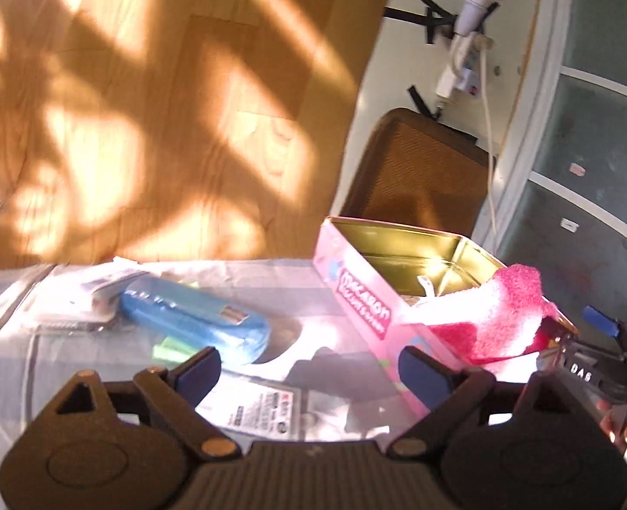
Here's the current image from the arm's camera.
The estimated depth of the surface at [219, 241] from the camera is 43.8 cm.
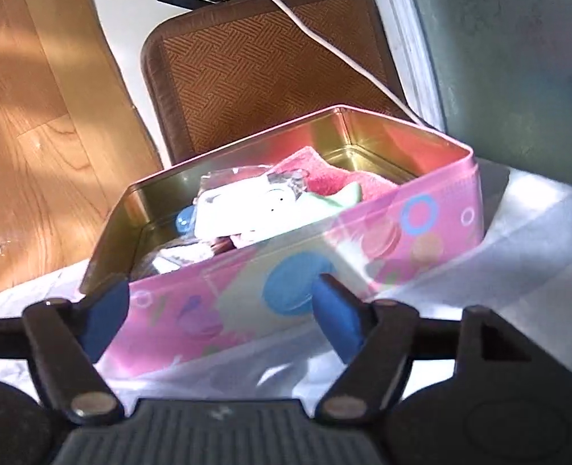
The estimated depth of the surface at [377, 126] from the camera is 45.6 cm.
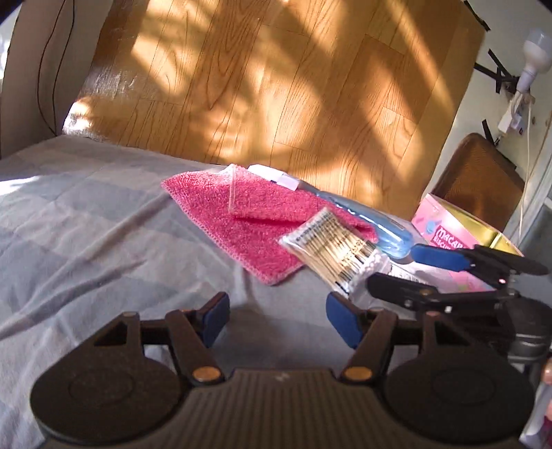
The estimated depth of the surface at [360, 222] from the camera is 28.4 cm.
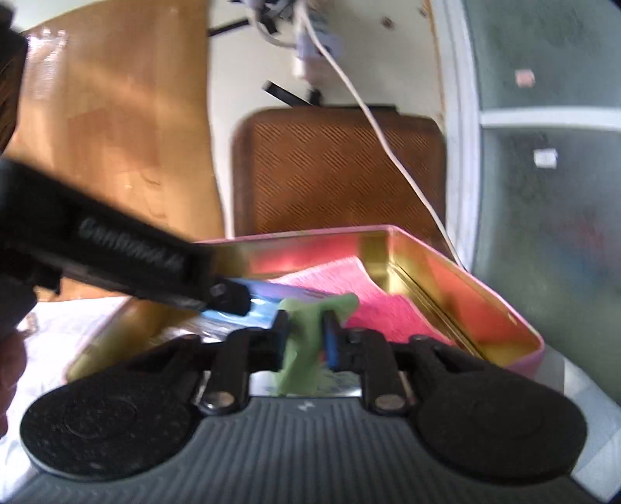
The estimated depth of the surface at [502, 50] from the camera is 27.5 cm.
